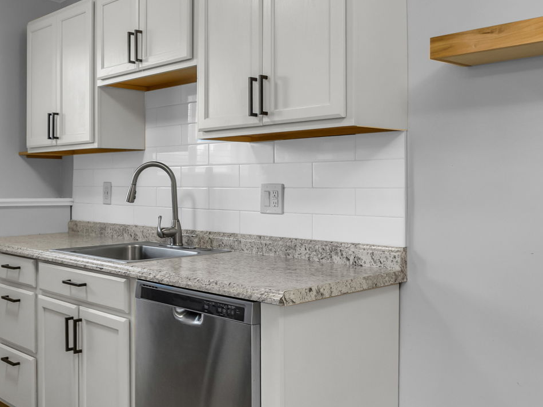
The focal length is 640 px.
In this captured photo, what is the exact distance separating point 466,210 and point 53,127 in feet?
7.30

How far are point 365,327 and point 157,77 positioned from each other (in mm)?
1503

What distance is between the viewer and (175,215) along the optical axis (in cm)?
305

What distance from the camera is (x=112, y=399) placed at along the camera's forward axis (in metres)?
2.46

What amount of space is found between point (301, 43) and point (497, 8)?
62 cm

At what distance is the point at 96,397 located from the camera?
2.54 metres

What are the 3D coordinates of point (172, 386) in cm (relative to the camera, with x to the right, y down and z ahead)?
(-34, 62, 215)

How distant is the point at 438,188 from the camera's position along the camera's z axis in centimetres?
225

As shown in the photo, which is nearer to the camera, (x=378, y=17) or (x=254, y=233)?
(x=378, y=17)

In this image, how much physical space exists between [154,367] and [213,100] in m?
1.05

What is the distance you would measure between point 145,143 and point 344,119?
1.53 metres

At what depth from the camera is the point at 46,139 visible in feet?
11.2

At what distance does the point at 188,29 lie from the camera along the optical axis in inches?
103

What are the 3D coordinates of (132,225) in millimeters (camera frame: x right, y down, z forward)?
(-767, 121, 3419)

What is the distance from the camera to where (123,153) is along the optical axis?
3.48 meters

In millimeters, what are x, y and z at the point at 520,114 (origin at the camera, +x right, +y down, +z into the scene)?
(761, -277, 2059)

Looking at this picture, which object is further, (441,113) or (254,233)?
(254,233)

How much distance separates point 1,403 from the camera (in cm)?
328

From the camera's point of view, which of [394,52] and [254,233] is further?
[254,233]

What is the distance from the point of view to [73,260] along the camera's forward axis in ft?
8.58

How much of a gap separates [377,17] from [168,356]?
4.43 ft
